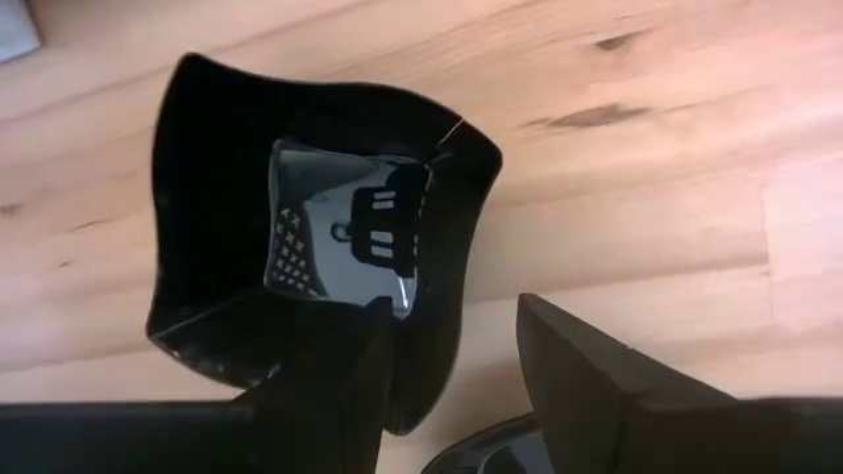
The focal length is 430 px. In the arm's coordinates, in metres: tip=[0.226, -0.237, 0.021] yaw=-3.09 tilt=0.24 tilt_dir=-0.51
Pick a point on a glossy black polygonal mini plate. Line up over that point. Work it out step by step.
Glossy black polygonal mini plate: at (323, 179)
Where the gripper would land: (470, 275)
Gap right in the picture ≈ -0.048 m
Gap up in the picture ≈ 0.029 m
Picture right, in the arm's axes = (cos(yaw), sin(yaw)) = (cos(-3.09), sin(-3.09)) = (-0.999, -0.052)
Picture up, in the arm's axes = (-sin(yaw), cos(yaw)) = (0.052, -0.999)
Move = gap right × picture right + gap up × picture up = -0.048 × (-0.999, -0.052) + 0.029 × (0.052, -0.999) = (0.049, -0.026) m
Goal = tip + move = (0.226, -0.237) + (0.049, -0.026) = (0.275, -0.263) m
Length of the move = √(0.049² + (-0.026)²) = 0.055 m
Lined up before the move (within 0.02 m)? 0.055 ≥ 0.02, so no
